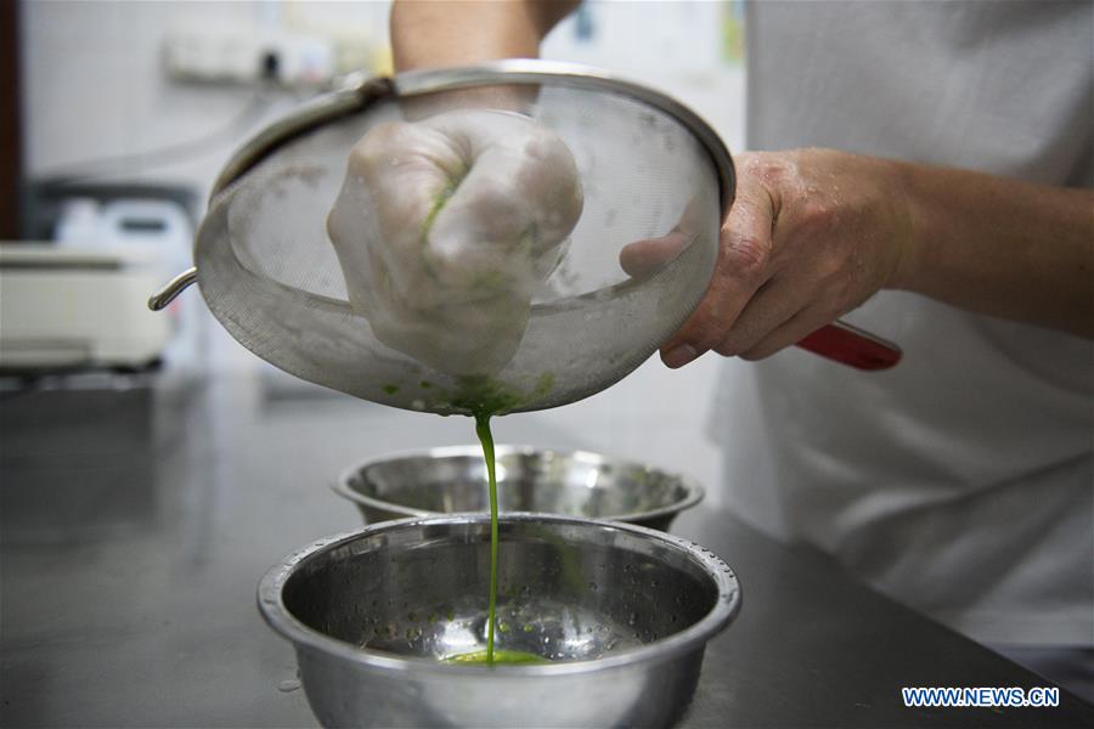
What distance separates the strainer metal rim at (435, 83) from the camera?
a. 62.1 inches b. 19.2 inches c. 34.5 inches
b
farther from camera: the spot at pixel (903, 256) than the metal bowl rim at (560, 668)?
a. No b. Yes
b
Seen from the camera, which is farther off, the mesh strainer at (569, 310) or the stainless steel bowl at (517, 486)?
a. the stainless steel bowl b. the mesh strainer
a
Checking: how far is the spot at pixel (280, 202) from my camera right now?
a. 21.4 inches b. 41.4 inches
a
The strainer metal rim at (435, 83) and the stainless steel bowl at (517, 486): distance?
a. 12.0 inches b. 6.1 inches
a
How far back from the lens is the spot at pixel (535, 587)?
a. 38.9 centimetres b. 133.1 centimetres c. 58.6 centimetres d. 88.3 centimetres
c
